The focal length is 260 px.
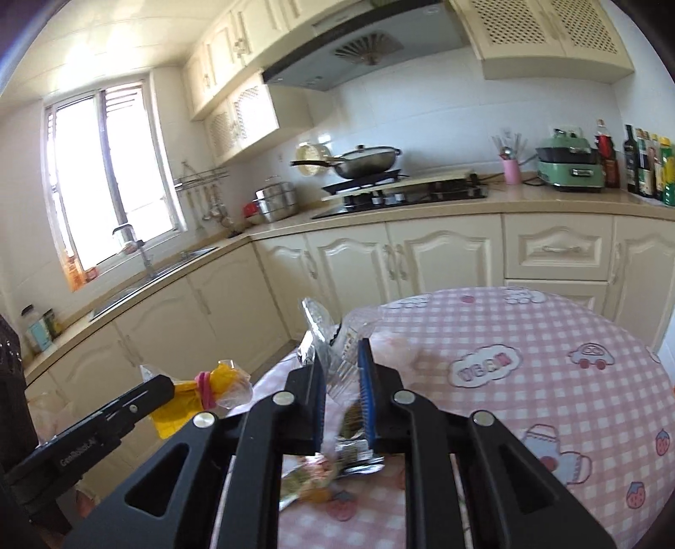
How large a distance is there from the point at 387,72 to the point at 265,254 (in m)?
1.217

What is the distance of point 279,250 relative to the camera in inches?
50.16

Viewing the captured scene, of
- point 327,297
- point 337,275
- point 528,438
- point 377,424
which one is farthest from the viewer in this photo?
point 327,297

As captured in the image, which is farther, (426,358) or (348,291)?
(348,291)

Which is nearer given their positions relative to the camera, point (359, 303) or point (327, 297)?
point (359, 303)

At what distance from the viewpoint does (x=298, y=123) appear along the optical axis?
1.348 metres

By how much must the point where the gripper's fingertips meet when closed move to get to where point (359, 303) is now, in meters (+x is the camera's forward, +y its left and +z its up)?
(1.015, -0.080, -0.056)

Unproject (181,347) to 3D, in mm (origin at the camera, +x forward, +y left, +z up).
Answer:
(1031, 749, -304)

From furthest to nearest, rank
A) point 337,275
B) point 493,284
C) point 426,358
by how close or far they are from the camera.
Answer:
point 337,275
point 493,284
point 426,358

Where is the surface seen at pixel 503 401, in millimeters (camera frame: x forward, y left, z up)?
(208, -165, -122)

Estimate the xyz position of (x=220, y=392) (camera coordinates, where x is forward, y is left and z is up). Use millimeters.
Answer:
(165, 89, -81)

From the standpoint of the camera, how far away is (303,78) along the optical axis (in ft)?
3.325

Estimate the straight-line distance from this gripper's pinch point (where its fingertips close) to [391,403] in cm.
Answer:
5.5

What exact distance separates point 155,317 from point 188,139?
4.426 feet

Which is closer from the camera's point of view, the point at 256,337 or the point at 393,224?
the point at 393,224

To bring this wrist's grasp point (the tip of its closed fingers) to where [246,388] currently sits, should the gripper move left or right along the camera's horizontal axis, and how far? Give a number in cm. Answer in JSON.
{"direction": "left", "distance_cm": 7.4}

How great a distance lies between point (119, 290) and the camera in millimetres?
1147

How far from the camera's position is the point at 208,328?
1.153 metres

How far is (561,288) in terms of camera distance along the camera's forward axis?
608 millimetres

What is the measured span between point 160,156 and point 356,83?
1.414 metres

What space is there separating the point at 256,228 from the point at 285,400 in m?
1.639

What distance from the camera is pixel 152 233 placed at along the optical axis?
1478 millimetres

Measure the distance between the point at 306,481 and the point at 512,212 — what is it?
31.37 inches

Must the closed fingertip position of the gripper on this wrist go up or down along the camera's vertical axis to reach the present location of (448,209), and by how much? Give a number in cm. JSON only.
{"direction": "up", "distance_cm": 26.3}

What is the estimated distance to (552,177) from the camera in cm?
61.9

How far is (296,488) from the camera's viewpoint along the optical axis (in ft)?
0.587

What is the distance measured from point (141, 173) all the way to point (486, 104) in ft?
7.106
